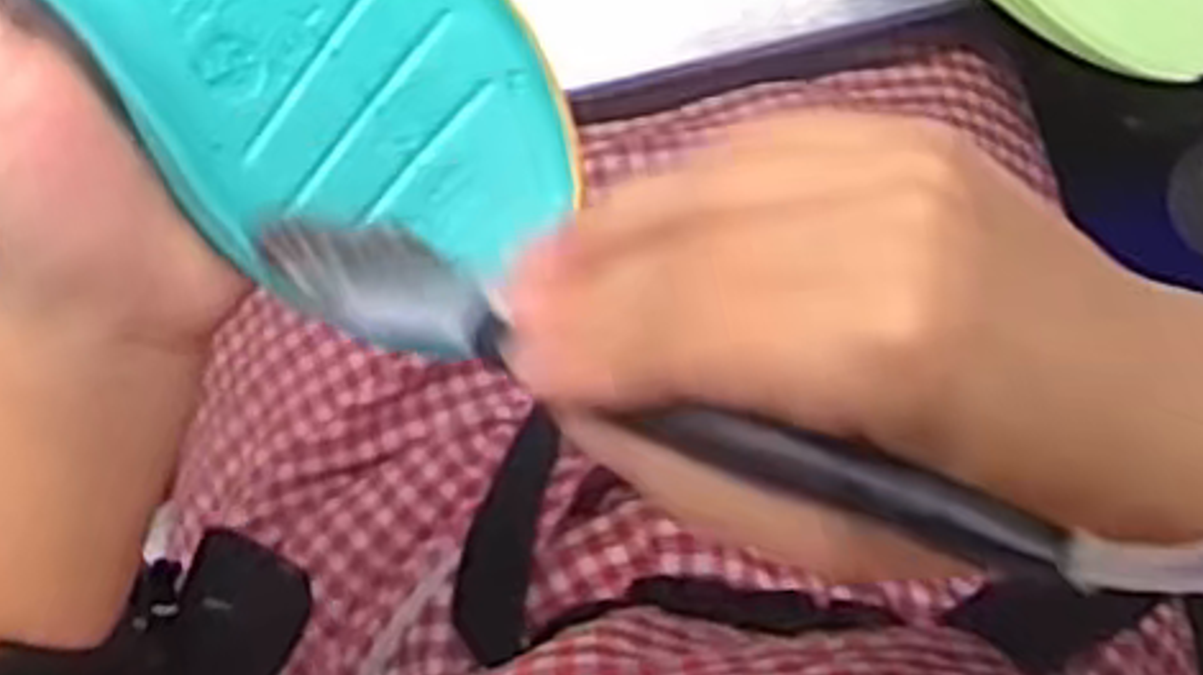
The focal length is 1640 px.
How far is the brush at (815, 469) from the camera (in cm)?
30.4
